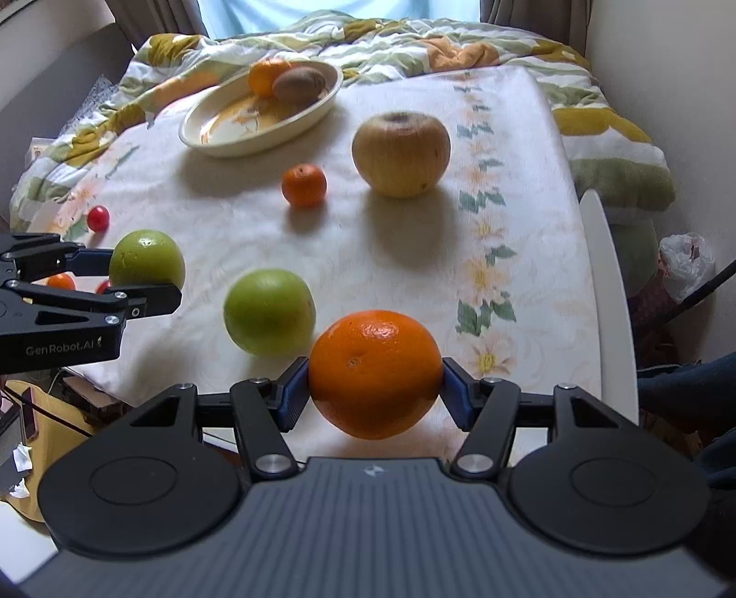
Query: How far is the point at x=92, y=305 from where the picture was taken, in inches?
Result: Close to 4.3 in.
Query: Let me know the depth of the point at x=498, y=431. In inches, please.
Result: Roughly 2.7 in from the viewpoint.
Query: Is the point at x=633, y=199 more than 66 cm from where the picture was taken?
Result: no
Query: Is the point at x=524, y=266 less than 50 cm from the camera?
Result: yes
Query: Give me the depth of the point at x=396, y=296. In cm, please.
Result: Estimated at 21.1 cm.
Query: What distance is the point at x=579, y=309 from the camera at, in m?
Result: 0.179 m.
